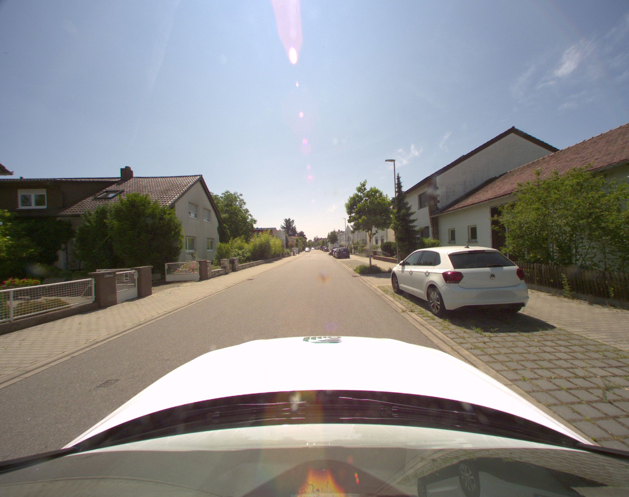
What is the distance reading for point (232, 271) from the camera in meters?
17.3

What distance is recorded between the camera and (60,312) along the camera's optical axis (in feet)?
18.9

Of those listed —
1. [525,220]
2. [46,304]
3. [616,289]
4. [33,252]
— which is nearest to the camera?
[616,289]

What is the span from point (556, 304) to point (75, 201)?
25346mm

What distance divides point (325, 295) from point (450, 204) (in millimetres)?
14873

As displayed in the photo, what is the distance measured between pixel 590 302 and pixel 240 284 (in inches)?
440

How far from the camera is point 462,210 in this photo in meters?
14.9

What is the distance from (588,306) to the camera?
496 centimetres

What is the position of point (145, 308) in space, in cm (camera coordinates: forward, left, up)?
(665, 490, -172)

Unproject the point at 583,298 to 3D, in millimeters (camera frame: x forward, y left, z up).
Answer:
(5560, -6258, -1198)

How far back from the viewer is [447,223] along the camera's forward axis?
1676 cm

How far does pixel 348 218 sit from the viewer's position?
47.0 ft

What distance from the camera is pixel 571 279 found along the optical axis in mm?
5856

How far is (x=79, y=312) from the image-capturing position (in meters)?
6.16

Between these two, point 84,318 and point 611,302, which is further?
point 84,318

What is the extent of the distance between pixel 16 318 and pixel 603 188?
14.6 meters

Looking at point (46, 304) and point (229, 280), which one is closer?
point (46, 304)

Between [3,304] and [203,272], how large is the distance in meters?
7.13

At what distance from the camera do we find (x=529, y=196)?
7033mm

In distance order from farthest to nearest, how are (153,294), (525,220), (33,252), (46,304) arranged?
(33,252) > (153,294) > (525,220) > (46,304)

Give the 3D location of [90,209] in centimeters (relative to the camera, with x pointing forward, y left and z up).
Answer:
(1538, 1494, 240)

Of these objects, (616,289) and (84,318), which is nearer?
(616,289)

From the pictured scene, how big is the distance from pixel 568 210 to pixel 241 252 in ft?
76.3
